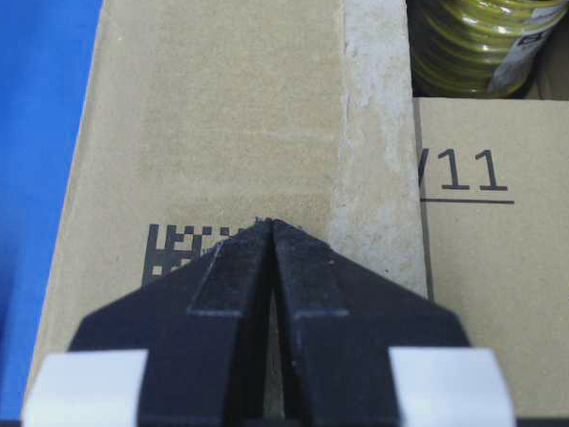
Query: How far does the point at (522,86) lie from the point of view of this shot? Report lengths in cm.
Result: around 30.8 centimetres
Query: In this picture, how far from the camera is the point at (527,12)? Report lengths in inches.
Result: around 10.0 inches
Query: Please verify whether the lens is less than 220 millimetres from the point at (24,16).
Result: no
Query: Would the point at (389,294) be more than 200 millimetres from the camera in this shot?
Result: no
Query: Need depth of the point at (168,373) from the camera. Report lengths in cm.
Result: around 8.0 centimetres
